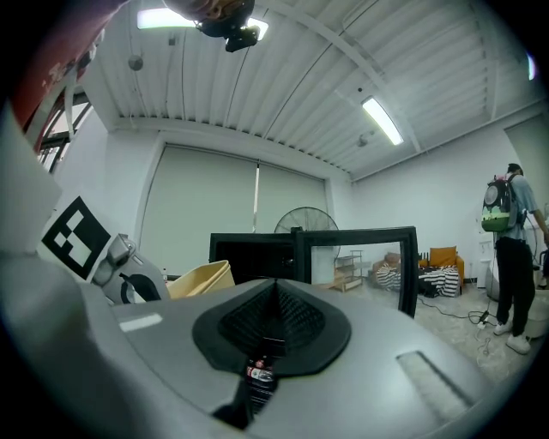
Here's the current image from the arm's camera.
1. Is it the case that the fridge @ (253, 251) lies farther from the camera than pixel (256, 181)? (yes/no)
No.
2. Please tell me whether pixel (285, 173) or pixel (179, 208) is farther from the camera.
Pixel (285, 173).
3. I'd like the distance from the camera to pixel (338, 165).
About 2.97 m.
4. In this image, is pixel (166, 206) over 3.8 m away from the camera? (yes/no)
No.
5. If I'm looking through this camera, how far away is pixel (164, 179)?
About 1.60 m.
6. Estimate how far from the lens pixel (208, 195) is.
About 1.90 m.
